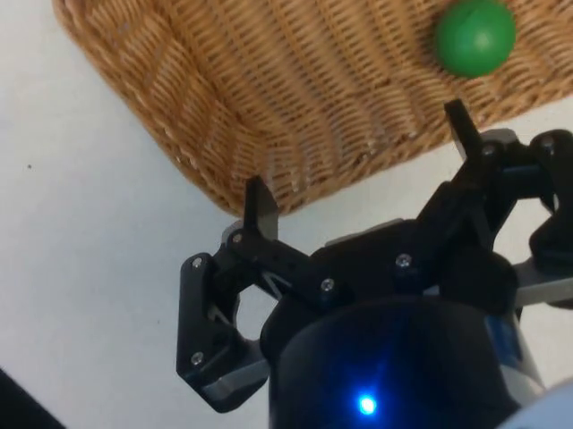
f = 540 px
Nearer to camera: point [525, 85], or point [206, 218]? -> Point [525, 85].
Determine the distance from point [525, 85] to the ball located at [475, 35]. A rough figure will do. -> Roughly 41 mm.
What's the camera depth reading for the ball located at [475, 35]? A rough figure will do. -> Roughly 295 mm.
